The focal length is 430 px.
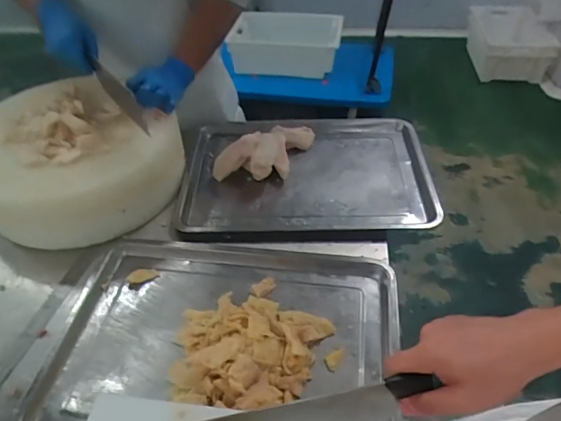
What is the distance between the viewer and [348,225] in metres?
0.77

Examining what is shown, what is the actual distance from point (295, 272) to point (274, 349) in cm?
15.2

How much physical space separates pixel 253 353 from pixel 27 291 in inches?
15.92

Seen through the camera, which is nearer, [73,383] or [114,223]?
[73,383]

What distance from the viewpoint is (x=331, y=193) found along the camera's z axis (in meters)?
0.86

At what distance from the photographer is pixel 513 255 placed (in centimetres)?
174.2

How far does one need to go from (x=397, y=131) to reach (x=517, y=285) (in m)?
1.01

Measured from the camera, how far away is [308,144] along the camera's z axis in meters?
0.97

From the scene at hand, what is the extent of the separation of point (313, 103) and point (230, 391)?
2531 mm

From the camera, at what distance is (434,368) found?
1.184 ft

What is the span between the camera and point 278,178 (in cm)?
88.3

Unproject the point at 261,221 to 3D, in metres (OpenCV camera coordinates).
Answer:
(-0.036, 0.021, 0.798)

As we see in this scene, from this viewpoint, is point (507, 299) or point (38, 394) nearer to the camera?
point (38, 394)

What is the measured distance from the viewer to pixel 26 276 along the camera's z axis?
728 millimetres

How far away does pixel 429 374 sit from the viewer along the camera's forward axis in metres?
0.37

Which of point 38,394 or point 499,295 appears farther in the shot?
point 499,295

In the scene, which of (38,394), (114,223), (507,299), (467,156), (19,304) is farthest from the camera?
(467,156)

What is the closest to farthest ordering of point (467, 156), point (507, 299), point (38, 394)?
1. point (38, 394)
2. point (507, 299)
3. point (467, 156)

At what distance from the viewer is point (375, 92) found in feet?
8.98

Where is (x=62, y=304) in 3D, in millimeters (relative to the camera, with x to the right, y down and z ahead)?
(-346, 149, 688)

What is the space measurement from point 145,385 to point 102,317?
138 mm

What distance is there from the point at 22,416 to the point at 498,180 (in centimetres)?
216.6

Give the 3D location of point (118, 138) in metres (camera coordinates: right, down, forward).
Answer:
(-0.300, -0.133, 0.802)
